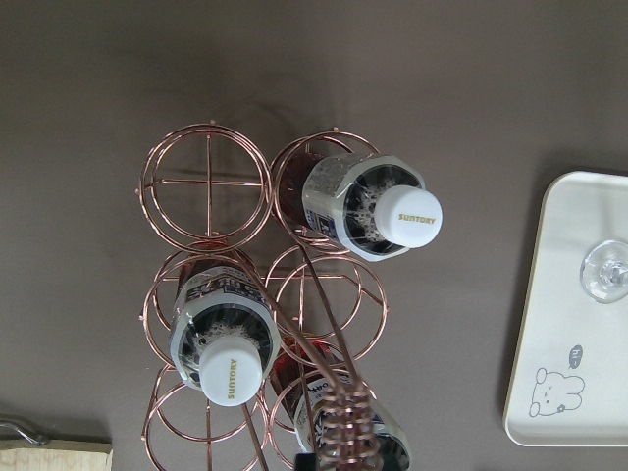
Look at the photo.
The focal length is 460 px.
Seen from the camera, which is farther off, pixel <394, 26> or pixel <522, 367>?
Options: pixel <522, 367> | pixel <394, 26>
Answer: pixel <522, 367>
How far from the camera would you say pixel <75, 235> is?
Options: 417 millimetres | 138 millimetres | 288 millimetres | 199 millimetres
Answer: 417 millimetres
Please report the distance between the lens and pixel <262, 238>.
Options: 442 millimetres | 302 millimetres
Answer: 442 millimetres
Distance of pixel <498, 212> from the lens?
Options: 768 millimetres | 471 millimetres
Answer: 471 millimetres
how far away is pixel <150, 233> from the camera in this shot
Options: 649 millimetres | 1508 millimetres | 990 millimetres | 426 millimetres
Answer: 426 millimetres
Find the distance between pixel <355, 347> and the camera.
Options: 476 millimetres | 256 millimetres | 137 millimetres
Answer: 476 millimetres
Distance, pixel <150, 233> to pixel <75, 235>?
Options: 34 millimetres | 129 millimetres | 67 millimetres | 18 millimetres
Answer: 67 millimetres
